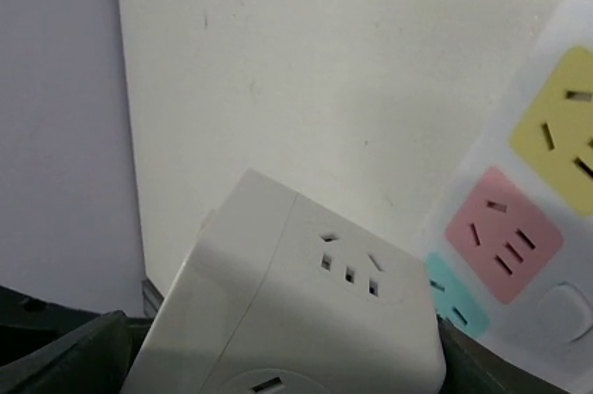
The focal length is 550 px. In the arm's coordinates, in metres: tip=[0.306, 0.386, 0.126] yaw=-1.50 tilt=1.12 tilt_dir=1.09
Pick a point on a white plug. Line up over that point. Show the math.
White plug: pixel (290, 358)
Going straight down, the gripper lands at: (482, 268)
Gap right in the image ≈ 0.032 m (measured parallel to the ground, though from here the point appears left of the landing spot)
Gap up in the image ≈ 0.011 m (measured parallel to the ground, though from here the point appears below the landing spot)
Image right, in the arm's axes = (cos(yaw), sin(yaw)) = (cos(-1.50), sin(-1.50)) = (0.071, -0.997)
Image up, in the arm's axes = (-sin(yaw), cos(yaw)) = (0.997, 0.071)
Move = gap right × image right + gap up × image up = 0.032 × (0.071, -0.997) + 0.011 × (0.997, 0.071) = (0.013, -0.031) m
New position = tip + move = (0.306, 0.386) + (0.013, -0.031) = (0.319, 0.355) m
Distance to move = √(0.013² + (-0.031)²) = 0.034 m
Lined up to begin with (within 0.02 m)? 0.034 ≥ 0.02, so no
